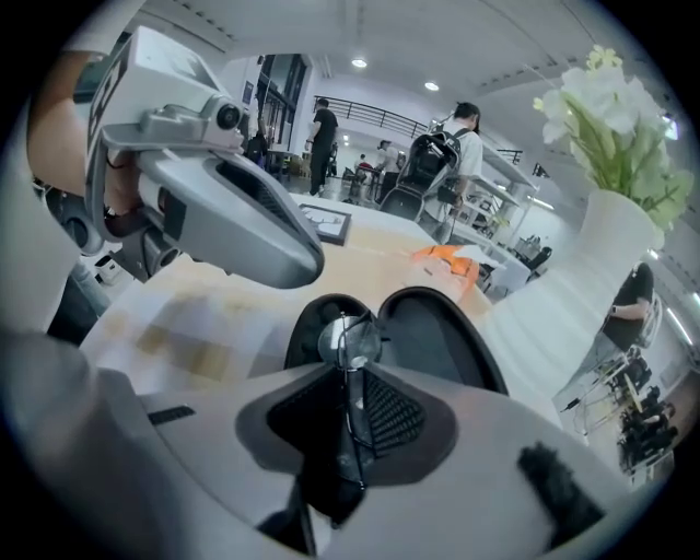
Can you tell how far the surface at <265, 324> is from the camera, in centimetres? About 15.0 cm
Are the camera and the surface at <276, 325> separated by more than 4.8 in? Yes
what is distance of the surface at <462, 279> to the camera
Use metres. About 0.197 m
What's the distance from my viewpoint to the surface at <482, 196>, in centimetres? About 205.8 cm
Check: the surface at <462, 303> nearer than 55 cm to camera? Yes
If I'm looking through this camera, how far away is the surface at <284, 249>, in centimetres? About 7.1 cm
